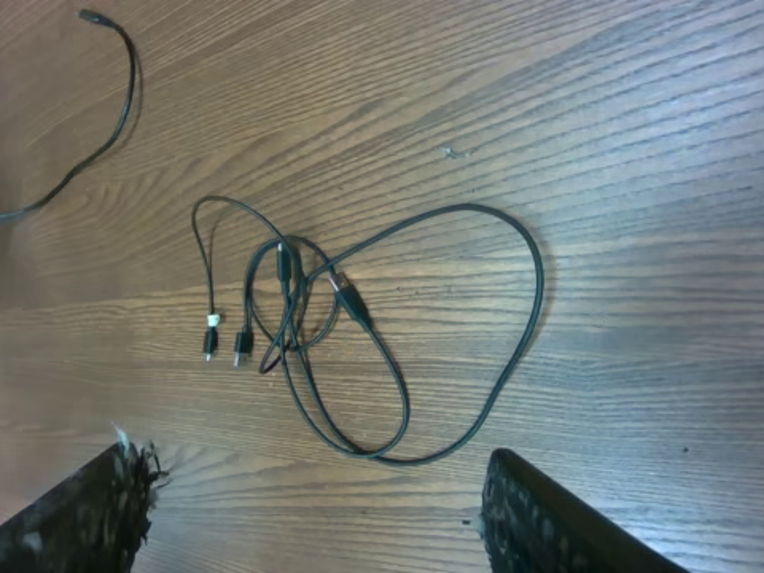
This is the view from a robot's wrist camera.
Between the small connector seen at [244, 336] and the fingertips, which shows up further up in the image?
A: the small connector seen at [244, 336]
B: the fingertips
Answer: A
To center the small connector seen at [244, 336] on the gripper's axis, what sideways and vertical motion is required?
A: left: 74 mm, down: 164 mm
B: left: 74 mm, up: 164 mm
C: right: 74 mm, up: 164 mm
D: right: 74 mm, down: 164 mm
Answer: A
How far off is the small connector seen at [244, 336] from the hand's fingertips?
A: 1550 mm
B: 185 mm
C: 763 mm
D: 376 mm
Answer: D
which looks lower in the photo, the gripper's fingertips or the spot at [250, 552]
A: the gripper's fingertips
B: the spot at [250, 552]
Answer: B
